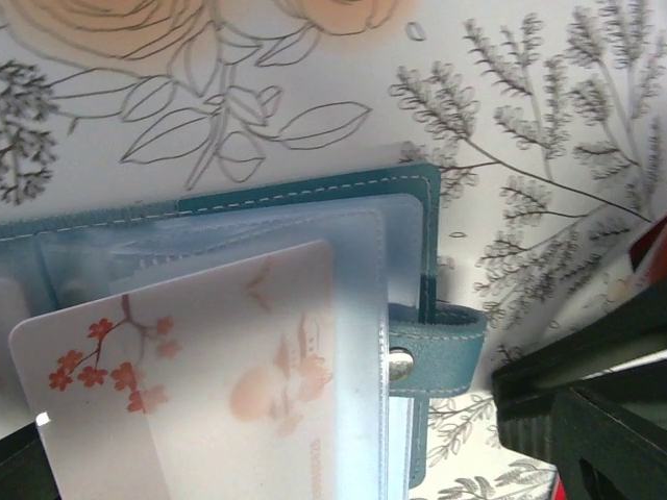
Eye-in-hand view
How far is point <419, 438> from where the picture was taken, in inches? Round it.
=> 5 inches.
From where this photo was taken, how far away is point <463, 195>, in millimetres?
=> 114 millimetres.
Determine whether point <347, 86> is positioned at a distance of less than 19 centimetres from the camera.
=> Yes.
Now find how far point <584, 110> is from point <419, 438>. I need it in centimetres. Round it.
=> 10 centimetres.
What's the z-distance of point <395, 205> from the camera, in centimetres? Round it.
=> 10 centimetres.
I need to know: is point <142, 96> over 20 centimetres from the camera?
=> No.
